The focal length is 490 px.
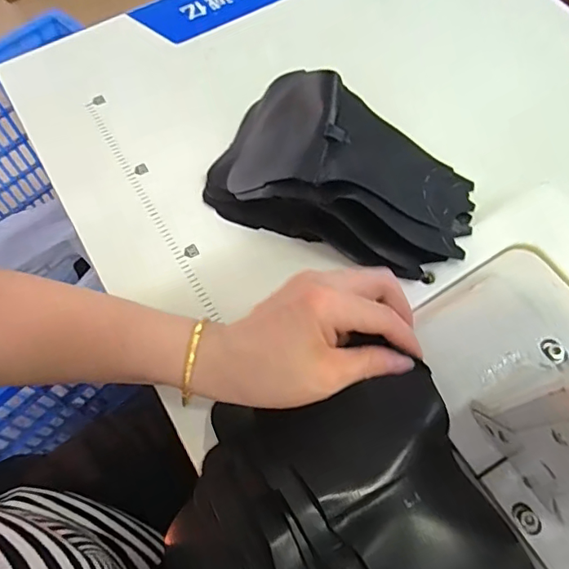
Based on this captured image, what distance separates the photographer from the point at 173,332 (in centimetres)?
31.2

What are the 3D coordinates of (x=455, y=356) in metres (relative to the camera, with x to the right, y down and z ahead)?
(0.119, 0.050, 0.344)

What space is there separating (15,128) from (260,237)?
2.111 feet

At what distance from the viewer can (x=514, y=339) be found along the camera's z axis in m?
0.34

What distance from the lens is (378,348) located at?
303 mm

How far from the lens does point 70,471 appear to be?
1.472ft

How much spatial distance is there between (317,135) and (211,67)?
0.19 m

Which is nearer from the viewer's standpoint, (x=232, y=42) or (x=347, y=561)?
(x=347, y=561)

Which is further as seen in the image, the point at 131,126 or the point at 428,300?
the point at 131,126

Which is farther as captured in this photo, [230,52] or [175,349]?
[230,52]

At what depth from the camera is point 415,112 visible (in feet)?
1.76

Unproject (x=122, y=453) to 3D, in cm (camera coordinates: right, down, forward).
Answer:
(-15.0, 15.7, 45.5)

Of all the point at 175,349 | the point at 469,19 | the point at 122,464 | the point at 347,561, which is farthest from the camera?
the point at 469,19

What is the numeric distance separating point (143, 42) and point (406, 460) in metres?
0.47

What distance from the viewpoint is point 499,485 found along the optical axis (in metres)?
0.31

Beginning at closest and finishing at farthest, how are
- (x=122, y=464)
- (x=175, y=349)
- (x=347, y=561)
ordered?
1. (x=347, y=561)
2. (x=175, y=349)
3. (x=122, y=464)

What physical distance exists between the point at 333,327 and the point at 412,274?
0.405 ft

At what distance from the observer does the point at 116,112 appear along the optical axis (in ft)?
1.59

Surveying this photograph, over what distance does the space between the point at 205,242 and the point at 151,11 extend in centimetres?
30.1

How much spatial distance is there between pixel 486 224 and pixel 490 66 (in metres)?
0.26

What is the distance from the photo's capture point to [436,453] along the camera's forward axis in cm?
29.5

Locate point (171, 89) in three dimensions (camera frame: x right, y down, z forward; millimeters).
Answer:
(-113, -194, 497)

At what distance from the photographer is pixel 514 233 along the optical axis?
0.38 meters
